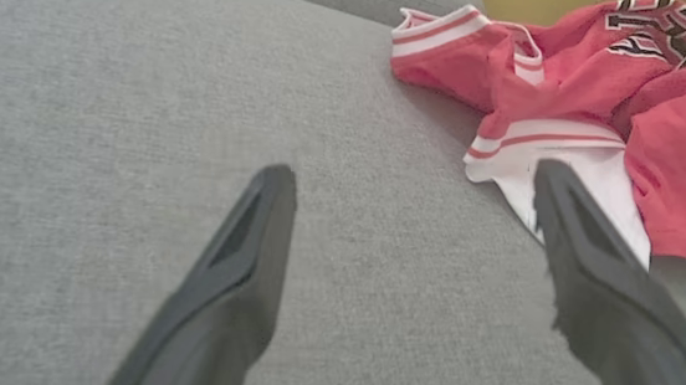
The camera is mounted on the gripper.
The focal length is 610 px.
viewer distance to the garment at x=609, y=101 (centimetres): 33.0
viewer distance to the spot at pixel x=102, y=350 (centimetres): 17.6
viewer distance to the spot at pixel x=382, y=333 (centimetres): 21.4
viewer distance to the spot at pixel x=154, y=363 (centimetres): 7.3
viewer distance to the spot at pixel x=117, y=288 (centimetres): 18.9
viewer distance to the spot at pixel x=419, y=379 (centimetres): 20.8
